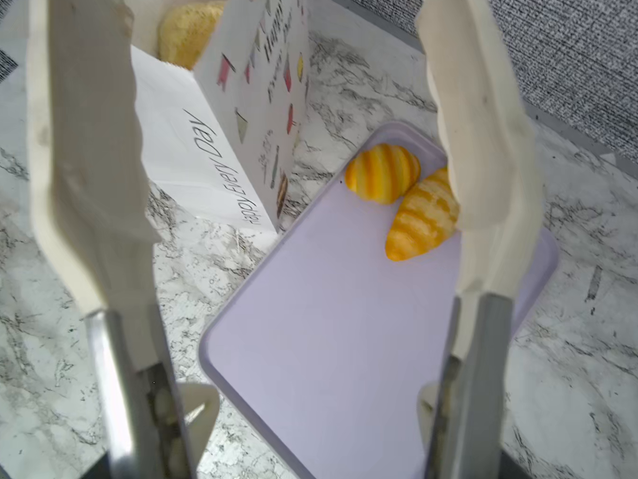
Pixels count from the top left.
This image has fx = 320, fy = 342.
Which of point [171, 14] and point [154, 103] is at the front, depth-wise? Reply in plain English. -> Of point [171, 14] and point [154, 103], the lower depth value goes to point [154, 103].
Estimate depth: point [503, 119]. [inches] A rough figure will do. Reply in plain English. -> The camera sees point [503, 119] at a depth of 3 inches.
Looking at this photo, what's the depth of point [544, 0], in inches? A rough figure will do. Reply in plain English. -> The distance between the lens and point [544, 0] is 15 inches.
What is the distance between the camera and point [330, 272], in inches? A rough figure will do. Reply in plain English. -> Point [330, 272] has a depth from the camera of 15 inches.
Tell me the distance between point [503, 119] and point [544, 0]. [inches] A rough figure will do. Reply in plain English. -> From point [503, 119] to point [544, 0] it is 17 inches.
